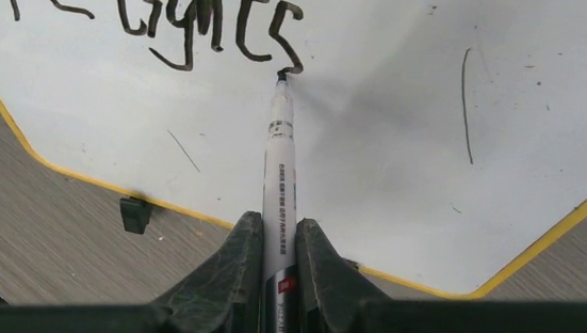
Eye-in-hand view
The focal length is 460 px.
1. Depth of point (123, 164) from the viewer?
291 mm or so.
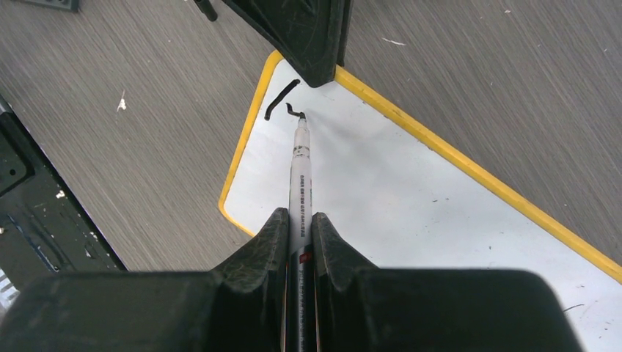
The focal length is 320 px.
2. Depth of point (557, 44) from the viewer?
334 mm or so.
